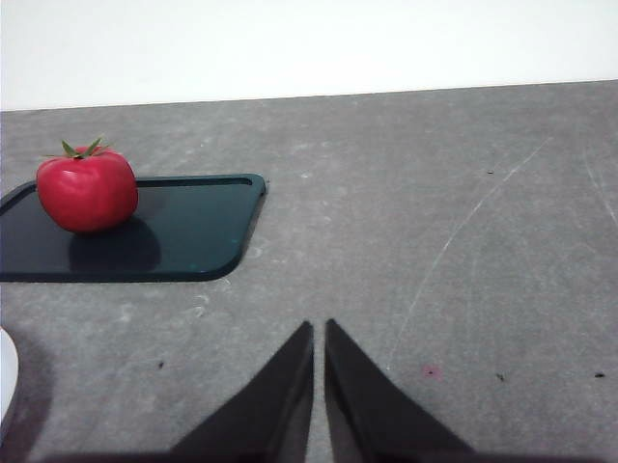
Depth check: which is nearer the camera, the spot at pixel (76, 115) or the spot at pixel (599, 252)? Return JSON.

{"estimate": "spot at pixel (599, 252)"}

What is the depth value of the spot at pixel (356, 228), in cm? Return JSON.

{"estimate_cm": 37.0}

Measure the spot at pixel (599, 252) to the spot at pixel (519, 115), straight line. In cm, please. Return JSON.

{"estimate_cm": 29.2}

Measure the spot at pixel (119, 149) to the spot at pixel (356, 228), straight line. In cm, please. Return JSON.

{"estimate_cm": 35.3}

Determine whether the spot at pixel (223, 54) or the spot at pixel (519, 115) is closer to the camera. Return JSON.

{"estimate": "spot at pixel (519, 115)"}

depth from camera for the spot at pixel (119, 149)
In cm, please. Return JSON.

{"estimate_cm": 55.4}

